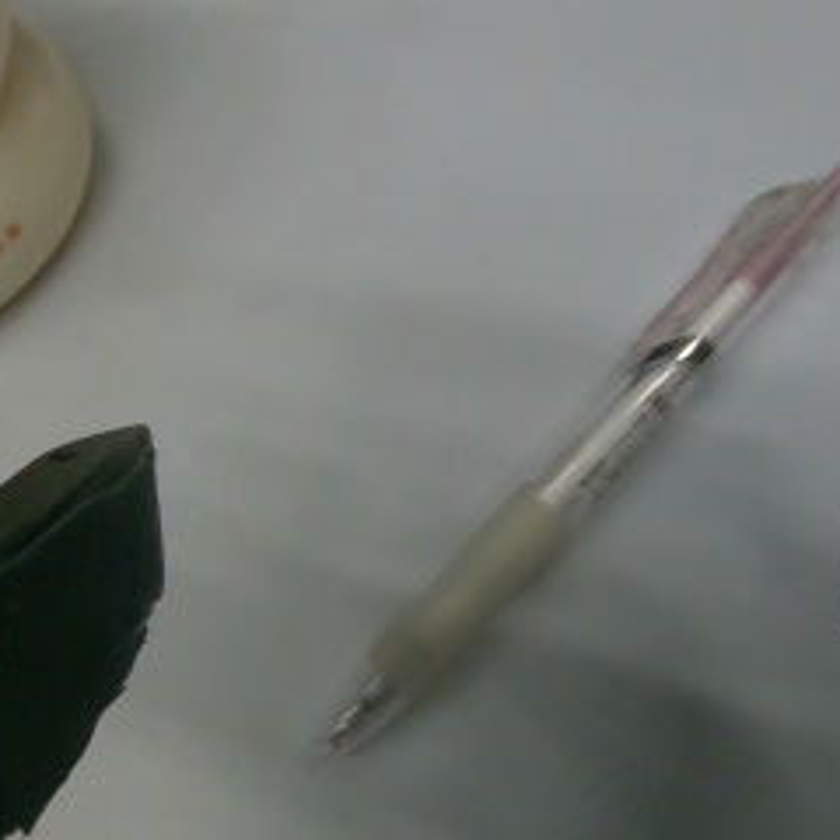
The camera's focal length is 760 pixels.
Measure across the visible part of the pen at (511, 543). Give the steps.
True span ≈ 14.2 cm
Edges: (334, 752), (822, 179)
Apparent span = √((822 - 334)² + (752 - 179)²) = 753 px
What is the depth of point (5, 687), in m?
0.060
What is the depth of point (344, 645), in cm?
13.4
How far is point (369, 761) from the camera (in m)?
0.126
